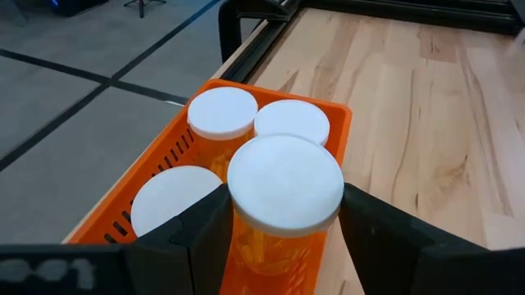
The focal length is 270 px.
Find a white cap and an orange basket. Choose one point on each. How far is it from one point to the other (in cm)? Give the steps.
White cap: pixel (285, 174), depth ~ 10.0 cm
Orange basket: pixel (104, 229), depth ~ 13.6 cm
Difference in the image plane ~ 9.6 cm
Depth difference = 13.6 - 10.0 = 3.6 cm
Distance = sqrt(difference in the image plane**2 + depth difference**2) = sqrt(9.6**2 + 3.6**2) = 10.3 cm
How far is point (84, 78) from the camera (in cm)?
173.6
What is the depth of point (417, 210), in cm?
19.5
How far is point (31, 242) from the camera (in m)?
1.013
